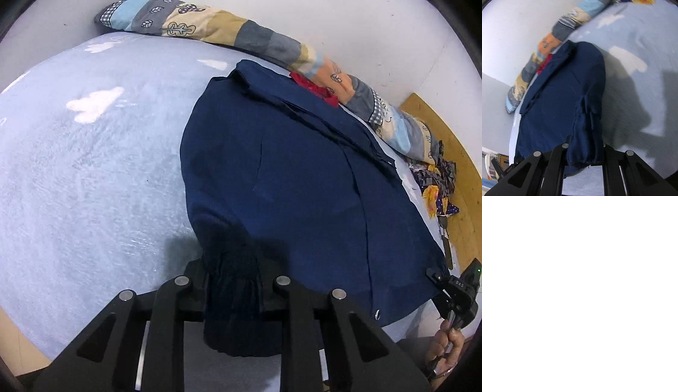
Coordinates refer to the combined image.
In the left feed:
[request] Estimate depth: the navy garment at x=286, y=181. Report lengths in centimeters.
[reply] about 18.1 centimeters
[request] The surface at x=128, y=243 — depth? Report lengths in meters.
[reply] about 0.118 meters
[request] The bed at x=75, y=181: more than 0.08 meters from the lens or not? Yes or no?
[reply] yes
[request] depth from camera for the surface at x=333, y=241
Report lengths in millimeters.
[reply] about 161 millimeters
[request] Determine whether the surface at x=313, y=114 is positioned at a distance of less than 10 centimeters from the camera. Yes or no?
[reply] no
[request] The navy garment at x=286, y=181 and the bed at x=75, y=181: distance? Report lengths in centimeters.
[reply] about 20.6 centimeters
